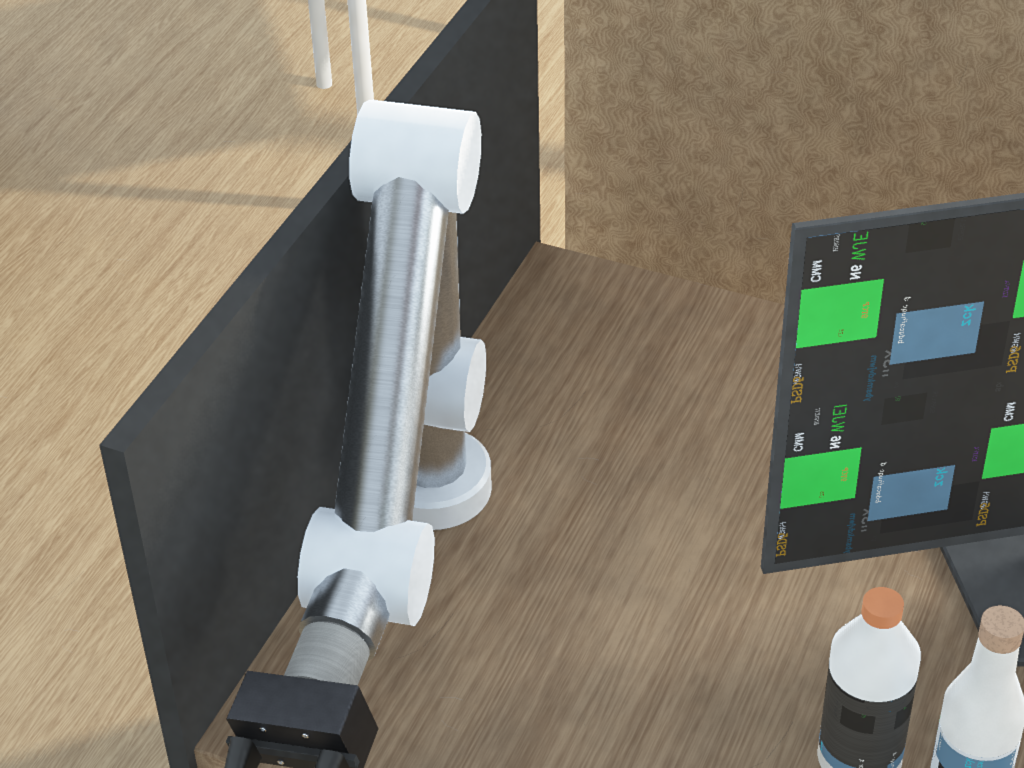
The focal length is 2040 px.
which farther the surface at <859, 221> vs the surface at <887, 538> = the surface at <887, 538>
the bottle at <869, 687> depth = 5 feet
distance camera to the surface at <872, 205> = 7 feet
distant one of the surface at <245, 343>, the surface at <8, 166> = the surface at <8, 166>
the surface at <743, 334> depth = 7 feet
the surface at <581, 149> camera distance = 7 feet
